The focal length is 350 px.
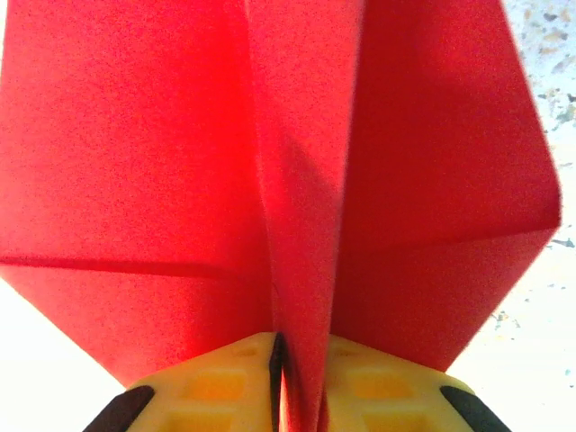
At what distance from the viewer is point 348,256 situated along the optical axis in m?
0.088

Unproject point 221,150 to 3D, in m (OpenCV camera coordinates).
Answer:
(-0.016, -0.017, 0.085)

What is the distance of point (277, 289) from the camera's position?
9.2cm

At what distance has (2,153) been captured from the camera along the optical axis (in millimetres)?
88

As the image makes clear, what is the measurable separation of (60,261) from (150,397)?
5.3cm

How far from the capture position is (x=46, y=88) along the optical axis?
0.276ft

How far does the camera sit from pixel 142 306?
95 millimetres

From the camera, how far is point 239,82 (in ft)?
0.268

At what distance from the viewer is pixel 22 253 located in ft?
0.302

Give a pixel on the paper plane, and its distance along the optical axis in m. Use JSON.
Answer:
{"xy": [136, 162], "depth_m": 0.087}

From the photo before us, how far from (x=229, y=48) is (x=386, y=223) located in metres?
0.055

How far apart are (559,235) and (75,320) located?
0.421ft

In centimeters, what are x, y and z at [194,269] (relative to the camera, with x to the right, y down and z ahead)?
(-2.5, 1.3, 9.2)

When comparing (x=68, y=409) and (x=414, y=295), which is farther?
(x=68, y=409)

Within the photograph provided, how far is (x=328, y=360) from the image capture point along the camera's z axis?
0.239 ft

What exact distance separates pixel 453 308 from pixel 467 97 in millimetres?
52
